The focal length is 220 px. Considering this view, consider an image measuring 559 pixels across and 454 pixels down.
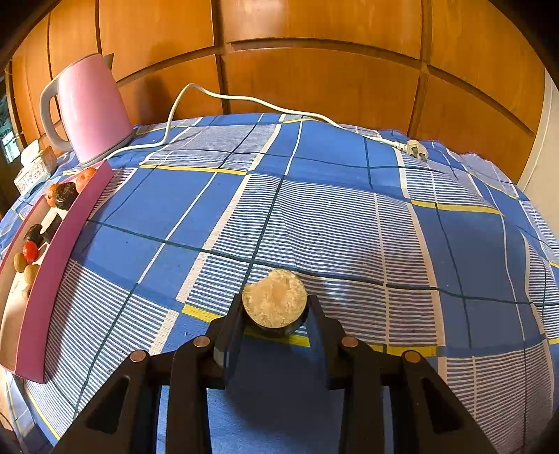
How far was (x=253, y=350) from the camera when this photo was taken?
0.347 feet

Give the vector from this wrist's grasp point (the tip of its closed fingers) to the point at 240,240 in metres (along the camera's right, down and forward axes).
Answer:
(-0.027, -0.039, 0.031)

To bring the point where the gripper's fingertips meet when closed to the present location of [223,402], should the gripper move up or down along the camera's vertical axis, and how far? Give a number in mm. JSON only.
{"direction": "down", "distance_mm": 44}

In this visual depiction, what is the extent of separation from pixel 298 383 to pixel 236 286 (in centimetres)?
7.0

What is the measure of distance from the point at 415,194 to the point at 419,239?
0.07 m

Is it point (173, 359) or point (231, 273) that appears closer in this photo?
point (173, 359)

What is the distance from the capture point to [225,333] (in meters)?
0.08

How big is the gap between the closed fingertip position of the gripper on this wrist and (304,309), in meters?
0.03

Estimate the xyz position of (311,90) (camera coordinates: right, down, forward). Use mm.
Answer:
(66, -281, 318)

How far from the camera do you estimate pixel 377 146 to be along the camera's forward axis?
0.23 m

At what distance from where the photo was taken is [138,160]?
0.26 m

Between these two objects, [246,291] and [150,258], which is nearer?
[246,291]

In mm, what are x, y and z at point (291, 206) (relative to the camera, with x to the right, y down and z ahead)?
(15, -32, 184)

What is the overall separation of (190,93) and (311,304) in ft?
1.58

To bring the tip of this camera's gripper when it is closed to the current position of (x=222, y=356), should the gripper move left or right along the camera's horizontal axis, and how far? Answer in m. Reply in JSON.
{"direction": "left", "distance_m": 0.020}

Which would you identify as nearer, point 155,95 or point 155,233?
point 155,233

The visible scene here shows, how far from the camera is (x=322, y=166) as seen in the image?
23.0 centimetres

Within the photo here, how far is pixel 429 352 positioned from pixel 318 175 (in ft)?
0.63

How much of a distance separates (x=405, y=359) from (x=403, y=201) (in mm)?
177

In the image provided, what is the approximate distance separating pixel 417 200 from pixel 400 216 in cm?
4.5

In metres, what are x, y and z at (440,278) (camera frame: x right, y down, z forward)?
(0.128, 0.027, 0.129)

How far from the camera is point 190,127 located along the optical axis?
33.7cm

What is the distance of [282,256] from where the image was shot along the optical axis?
0.15 metres

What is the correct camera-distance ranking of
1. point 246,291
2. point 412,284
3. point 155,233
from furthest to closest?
point 155,233, point 412,284, point 246,291

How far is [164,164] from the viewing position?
9.64 inches

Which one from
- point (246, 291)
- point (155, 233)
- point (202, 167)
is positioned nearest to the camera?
point (246, 291)

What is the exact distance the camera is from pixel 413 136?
324mm
